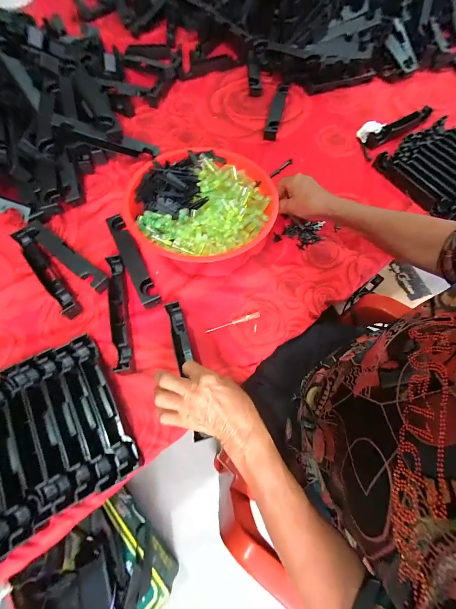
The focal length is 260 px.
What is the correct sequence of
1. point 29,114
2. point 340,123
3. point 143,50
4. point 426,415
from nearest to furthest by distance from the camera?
point 426,415 → point 29,114 → point 340,123 → point 143,50

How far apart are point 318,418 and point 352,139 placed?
2.062 feet

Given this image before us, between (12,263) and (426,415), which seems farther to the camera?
(12,263)

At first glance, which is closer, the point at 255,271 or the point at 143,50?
the point at 255,271

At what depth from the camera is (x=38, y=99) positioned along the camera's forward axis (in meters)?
0.53

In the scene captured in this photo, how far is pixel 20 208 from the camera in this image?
482 mm

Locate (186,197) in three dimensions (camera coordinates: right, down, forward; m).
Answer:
(-0.070, -0.181, 0.447)

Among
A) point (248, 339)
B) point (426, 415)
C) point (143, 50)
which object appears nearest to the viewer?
point (426, 415)

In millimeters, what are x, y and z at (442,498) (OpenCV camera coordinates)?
(136, 122, 167)

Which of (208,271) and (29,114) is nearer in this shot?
(208,271)

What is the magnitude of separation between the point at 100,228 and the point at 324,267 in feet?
1.38

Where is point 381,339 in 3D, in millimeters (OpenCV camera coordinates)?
(164, 37, 281)

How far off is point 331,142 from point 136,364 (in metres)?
0.65

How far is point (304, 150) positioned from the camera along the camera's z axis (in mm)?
623

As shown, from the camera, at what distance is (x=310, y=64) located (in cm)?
67.8

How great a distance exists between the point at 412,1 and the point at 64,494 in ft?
4.29

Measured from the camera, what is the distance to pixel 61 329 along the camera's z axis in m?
0.41

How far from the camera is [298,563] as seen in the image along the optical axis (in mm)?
245

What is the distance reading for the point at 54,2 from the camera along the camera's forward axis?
102.1 cm

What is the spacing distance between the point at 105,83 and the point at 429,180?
766 mm

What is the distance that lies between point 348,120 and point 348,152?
0.396 ft

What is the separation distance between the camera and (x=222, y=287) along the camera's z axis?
1.454 feet

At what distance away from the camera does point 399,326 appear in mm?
267
